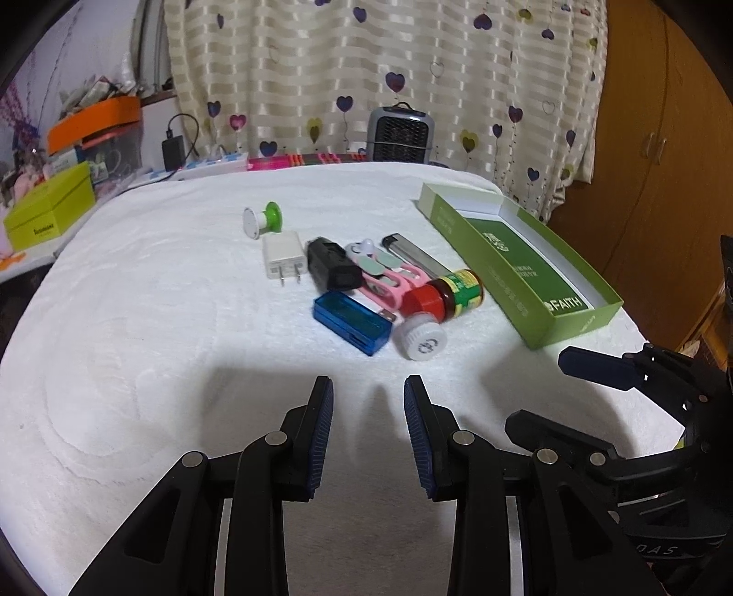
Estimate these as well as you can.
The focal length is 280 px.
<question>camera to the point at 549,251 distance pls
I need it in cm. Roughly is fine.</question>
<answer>Approx. 30 cm</answer>
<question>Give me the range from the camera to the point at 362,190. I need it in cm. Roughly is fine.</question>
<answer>Approx. 37 cm</answer>
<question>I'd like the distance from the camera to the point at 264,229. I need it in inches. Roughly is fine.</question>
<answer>Approx. 10 in</answer>
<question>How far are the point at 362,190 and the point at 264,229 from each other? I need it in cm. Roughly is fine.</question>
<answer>Approx. 16 cm</answer>
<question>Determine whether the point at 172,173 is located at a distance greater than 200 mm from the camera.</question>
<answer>Yes</answer>
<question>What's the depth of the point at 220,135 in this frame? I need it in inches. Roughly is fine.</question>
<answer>Approx. 22 in</answer>
